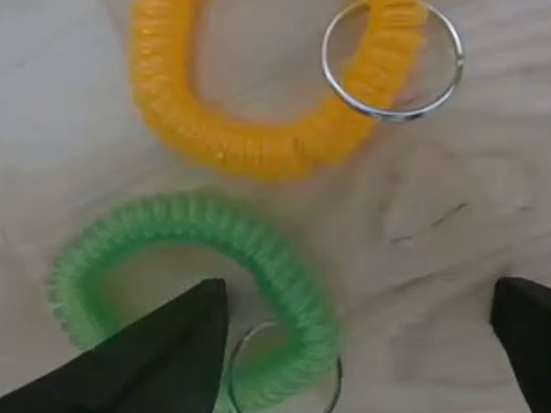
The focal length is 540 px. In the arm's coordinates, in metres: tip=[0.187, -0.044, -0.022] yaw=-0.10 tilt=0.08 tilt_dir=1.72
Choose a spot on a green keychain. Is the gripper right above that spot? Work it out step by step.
Green keychain: pixel (292, 291)
Going straight down, the gripper lands at: (360, 296)
Gap right in the image ≈ -0.014 m
Gap up in the image ≈ 0.008 m
Image right, in the arm's axes = (cos(yaw), sin(yaw)) = (cos(-0.10), sin(-0.10)) = (0.995, -0.100)
Image up, in the arm's axes = (-sin(yaw), cos(yaw)) = (0.100, 0.995)
Move = gap right × image right + gap up × image up = -0.014 × (0.995, -0.100) + 0.008 × (0.100, 0.995) = (-0.013, 0.009) m
New position = tip + move = (0.187, -0.044) + (-0.013, 0.009) = (0.174, -0.035) m
Distance to move = √((-0.013)² + 0.009²) = 0.016 m
Lined up (within 0.02 m)? 0.016 < 0.02, so yes
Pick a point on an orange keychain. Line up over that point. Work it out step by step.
Orange keychain: pixel (273, 40)
Going straight down, the gripper lands at: (360, 296)
Gap right in the image ≈ -0.017 m
Gap up in the image ≈ 0.051 m
Image right, in the arm's axes = (cos(yaw), sin(yaw)) = (cos(-0.10), sin(-0.10)) = (0.995, -0.100)
Image up, in the arm's axes = (-sin(yaw), cos(yaw)) = (0.100, 0.995)
Move = gap right × image right + gap up × image up = -0.017 × (0.995, -0.100) + 0.051 × (0.100, 0.995) = (-0.012, 0.052) m
New position = tip + move = (0.187, -0.044) + (-0.012, 0.052) = (0.175, 0.008) m
Distance to move = √((-0.012)² + 0.052²) = 0.053 m
Lined up before moving (within 0.02 m)? 0.053 ≥ 0.02, so no
